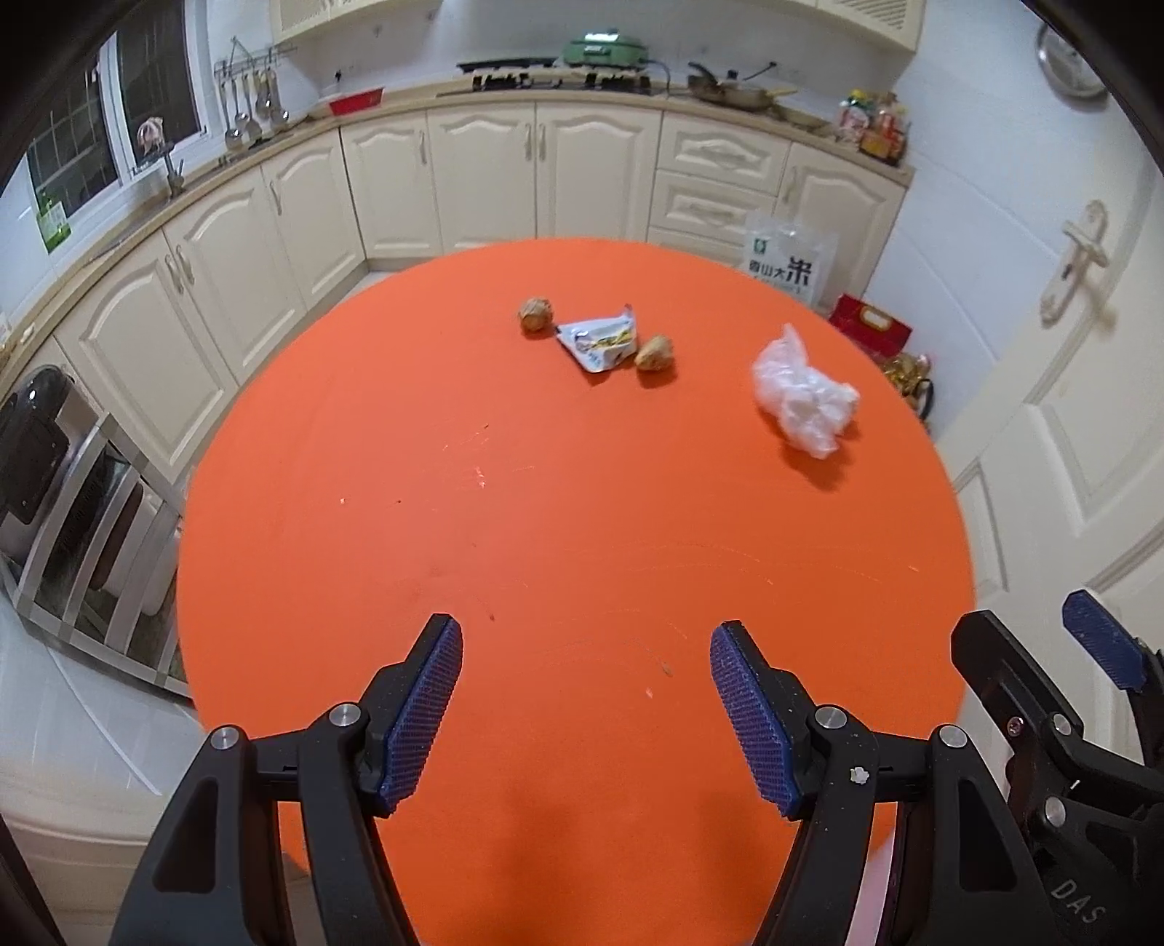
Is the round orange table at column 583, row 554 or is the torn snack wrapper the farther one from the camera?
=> The torn snack wrapper.
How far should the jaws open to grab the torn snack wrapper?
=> ~5.4 centimetres.
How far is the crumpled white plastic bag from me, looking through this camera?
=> ~26.4 centimetres.
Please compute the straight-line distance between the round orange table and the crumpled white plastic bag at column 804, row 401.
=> ~17.0 centimetres.
